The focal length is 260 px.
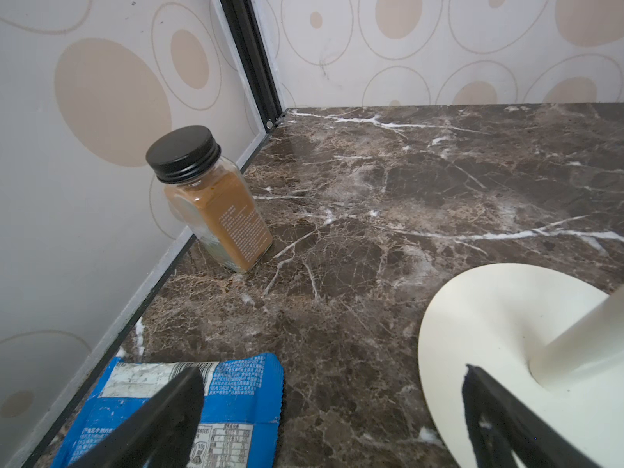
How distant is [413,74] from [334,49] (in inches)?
4.69

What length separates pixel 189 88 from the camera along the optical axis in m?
0.339

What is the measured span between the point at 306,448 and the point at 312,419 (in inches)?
0.51

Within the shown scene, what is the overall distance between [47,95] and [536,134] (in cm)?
45.3

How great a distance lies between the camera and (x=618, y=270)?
0.164 m

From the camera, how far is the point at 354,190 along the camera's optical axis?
0.272 m

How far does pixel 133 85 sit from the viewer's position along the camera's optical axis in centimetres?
27.9

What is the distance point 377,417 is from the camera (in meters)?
0.148

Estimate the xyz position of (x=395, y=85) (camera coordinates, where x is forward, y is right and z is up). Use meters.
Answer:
(0.382, 0.126, 0.208)

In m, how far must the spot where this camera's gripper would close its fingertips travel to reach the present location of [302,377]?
0.085

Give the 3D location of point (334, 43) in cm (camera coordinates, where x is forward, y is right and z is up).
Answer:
(37.3, 3.4, 25.6)

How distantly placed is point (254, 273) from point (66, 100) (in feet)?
0.666

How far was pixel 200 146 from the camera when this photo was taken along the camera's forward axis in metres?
0.167

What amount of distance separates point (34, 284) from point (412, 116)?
0.413 metres

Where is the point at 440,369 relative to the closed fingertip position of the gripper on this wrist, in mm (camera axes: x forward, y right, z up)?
(55, 69, -26)

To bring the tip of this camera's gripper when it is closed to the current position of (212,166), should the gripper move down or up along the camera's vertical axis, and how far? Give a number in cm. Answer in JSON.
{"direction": "up", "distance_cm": 9.1}

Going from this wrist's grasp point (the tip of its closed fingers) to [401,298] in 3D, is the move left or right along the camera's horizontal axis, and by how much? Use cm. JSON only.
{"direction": "right", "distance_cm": 5.9}

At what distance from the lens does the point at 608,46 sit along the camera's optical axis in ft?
0.899

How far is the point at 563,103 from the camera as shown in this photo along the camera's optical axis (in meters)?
0.290

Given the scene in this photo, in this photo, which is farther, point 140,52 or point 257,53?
point 257,53

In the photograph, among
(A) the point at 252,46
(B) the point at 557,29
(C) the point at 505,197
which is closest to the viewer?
(C) the point at 505,197

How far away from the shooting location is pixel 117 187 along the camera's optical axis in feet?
0.903

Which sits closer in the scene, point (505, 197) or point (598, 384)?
point (598, 384)

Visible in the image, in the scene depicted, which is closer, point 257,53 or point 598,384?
point 598,384

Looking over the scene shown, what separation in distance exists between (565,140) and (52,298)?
1.647ft

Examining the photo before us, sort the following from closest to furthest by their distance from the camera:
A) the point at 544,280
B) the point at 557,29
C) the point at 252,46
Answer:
the point at 544,280, the point at 557,29, the point at 252,46

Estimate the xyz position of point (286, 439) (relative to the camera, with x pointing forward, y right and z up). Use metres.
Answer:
(0.153, -0.014, -0.111)
